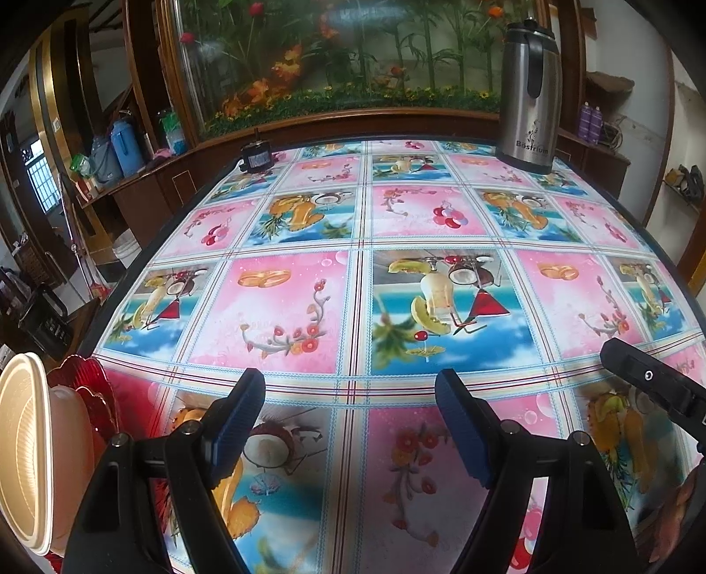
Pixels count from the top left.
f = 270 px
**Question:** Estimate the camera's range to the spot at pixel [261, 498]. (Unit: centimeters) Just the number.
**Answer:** 11.8

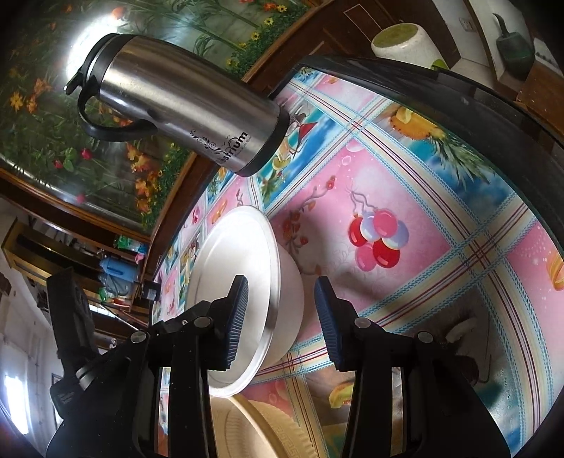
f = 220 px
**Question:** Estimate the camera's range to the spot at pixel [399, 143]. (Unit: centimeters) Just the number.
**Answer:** 13.7

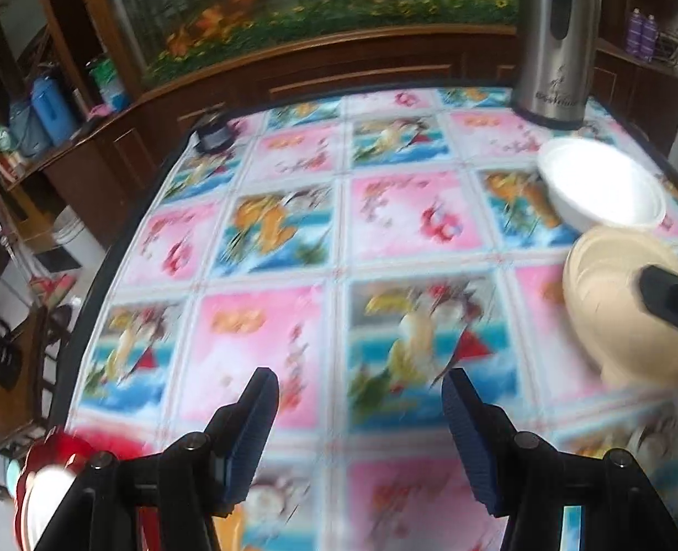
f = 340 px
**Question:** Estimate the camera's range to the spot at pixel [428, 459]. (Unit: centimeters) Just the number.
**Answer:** 19.4

